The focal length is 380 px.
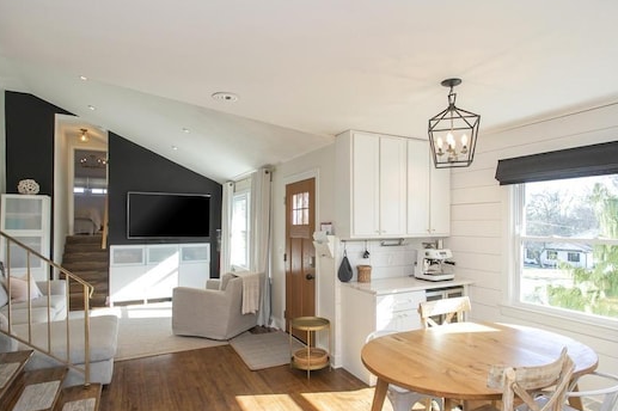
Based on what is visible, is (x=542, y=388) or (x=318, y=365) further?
(x=318, y=365)

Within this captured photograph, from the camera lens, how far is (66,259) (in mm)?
7772

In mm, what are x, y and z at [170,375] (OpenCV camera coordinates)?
(-1372, 1698, 3832)

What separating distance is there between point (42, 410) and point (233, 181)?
5231 mm

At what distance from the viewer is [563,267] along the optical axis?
3169mm

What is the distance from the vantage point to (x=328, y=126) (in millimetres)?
3614

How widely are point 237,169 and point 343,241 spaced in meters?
3.16

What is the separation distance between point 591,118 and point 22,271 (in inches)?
310

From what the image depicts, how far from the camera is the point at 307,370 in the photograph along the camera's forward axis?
3.72m

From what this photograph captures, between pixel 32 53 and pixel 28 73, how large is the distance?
168 inches

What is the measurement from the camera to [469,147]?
7.32 ft

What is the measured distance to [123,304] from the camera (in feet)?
24.2

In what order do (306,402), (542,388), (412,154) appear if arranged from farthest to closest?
(412,154), (306,402), (542,388)

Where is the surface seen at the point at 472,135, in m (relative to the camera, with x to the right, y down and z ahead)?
(0.97, -0.41, 2.22)

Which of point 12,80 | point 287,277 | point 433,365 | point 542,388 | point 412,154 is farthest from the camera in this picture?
point 12,80

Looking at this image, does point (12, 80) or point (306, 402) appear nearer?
point (306, 402)

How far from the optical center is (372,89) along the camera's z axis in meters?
2.65

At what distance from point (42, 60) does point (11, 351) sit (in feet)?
8.34

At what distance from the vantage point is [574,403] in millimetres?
2154

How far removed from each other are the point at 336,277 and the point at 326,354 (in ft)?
2.59

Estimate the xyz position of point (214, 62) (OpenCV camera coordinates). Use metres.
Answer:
(-0.55, -0.83, 2.28)

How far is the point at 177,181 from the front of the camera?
8180mm
